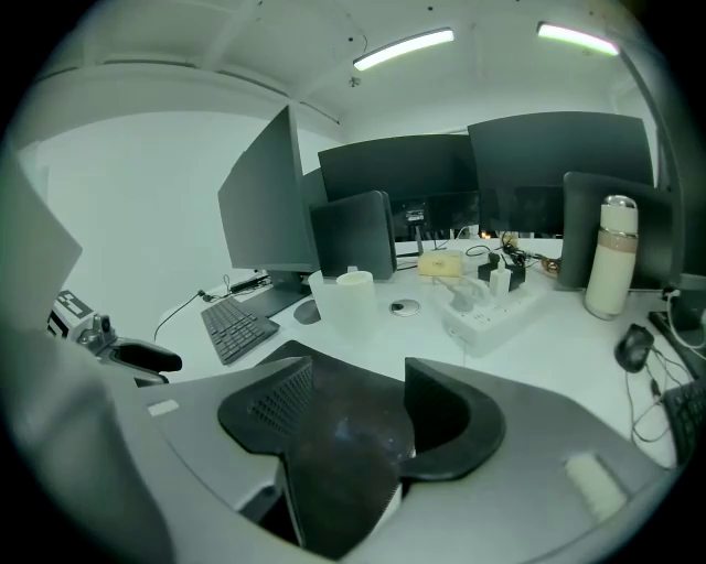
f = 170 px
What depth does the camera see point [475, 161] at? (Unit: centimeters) Depth: 39.8 centimeters.
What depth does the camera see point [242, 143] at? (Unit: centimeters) Depth: 137.1 centimeters.
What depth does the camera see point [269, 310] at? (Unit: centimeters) Depth: 41.6 centimeters.
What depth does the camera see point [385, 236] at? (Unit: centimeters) Depth: 40.4 centimeters.
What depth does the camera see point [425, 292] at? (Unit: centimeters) Depth: 38.1 centimeters.
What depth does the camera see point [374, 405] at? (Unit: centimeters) Depth: 15.5 centimeters.
